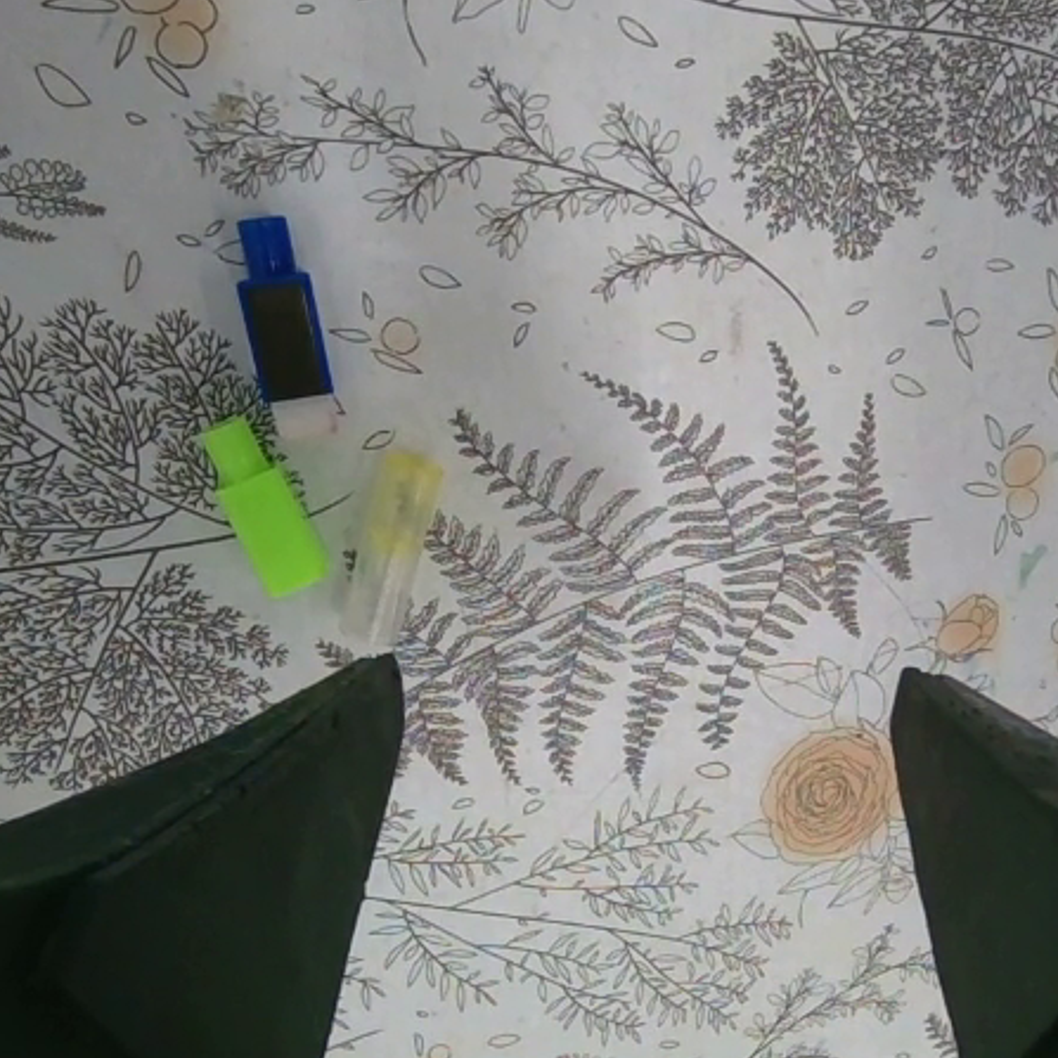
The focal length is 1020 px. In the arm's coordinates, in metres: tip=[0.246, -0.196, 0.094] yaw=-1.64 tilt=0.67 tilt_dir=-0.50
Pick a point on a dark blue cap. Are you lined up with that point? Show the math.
Dark blue cap: pixel (263, 233)
Spot straight below the gripper: (526, 554)
Gap right in the image ≈ -0.049 m
Gap up in the image ≈ 0.067 m
Image right, in the arm's axes = (cos(yaw), sin(yaw)) = (cos(-1.64), sin(-1.64)) = (-0.069, -0.998)
Image up, in the arm's axes = (-sin(yaw), cos(yaw)) = (0.998, -0.069)
Move = gap right × image right + gap up × image up = -0.049 × (-0.069, -0.998) + 0.067 × (0.998, -0.069) = (0.070, 0.044) m
Goal = tip + move = (0.246, -0.196) + (0.070, 0.044) = (0.316, -0.152) m
Distance to move = √(0.070² + 0.044²) = 0.083 m
Lined up (within 0.02 m)? 0.083 ≥ 0.02, so no
